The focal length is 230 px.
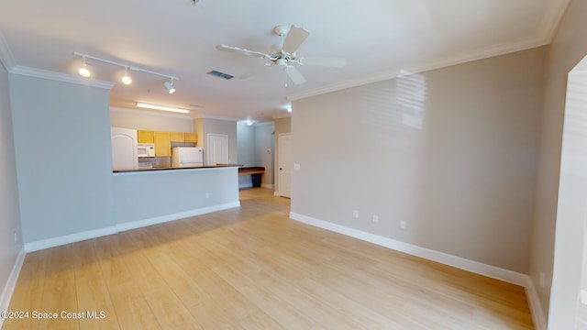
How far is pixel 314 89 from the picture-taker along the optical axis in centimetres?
421

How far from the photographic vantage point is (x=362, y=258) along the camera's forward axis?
311 centimetres

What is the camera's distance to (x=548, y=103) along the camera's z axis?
212 centimetres

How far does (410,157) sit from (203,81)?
3374mm

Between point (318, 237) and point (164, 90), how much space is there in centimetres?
387

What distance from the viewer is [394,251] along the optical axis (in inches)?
131

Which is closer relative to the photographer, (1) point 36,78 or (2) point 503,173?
(2) point 503,173

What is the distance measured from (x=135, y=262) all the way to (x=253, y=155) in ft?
21.8

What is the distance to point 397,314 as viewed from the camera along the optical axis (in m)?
2.06

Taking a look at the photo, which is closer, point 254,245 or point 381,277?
point 381,277

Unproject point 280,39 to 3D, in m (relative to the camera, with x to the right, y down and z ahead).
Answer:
(-0.14, -1.28, 2.35)

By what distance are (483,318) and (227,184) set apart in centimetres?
512

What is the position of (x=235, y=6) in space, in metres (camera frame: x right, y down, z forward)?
(-0.46, -1.26, 1.82)

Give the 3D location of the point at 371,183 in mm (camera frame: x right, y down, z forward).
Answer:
(1245, 298, 3631)

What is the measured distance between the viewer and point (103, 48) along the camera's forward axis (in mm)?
2514

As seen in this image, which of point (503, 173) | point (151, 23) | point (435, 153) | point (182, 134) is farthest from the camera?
point (182, 134)

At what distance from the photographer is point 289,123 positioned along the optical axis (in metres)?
6.95

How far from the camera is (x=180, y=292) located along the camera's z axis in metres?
2.33

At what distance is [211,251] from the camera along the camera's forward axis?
3.28 meters

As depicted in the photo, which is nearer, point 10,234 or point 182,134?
point 10,234

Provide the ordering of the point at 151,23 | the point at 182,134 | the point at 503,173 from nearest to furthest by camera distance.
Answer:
the point at 151,23 < the point at 503,173 < the point at 182,134

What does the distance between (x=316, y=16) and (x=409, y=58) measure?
1499mm

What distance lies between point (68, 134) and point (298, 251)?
390 centimetres
